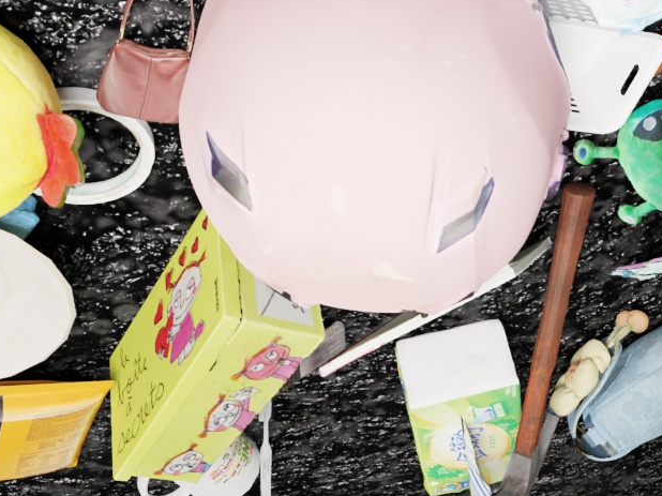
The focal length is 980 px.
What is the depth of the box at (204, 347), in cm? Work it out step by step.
Edges: (272, 288), (114, 479)
True size ≈ 18.8 cm
Apparent size = √((272 - 114)² + (479 - 288)²) = 248 px
Distance from the camera = focal length × true size / apparent size = 980 × 18.8 / 248 = 74.3 cm
